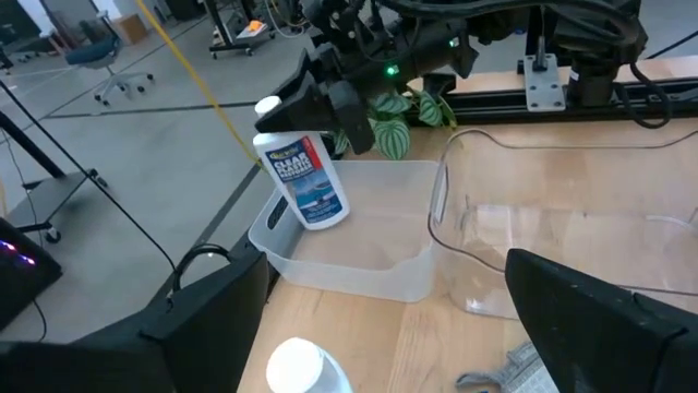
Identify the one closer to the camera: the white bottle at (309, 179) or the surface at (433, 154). The white bottle at (309, 179) is closest.
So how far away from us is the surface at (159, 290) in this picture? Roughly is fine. 164 cm from the camera.
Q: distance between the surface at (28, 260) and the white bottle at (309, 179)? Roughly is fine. They're about 217 cm apart.
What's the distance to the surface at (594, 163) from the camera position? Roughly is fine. I'd say 45 cm.
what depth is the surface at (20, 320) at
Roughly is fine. Its depth is about 172 cm.
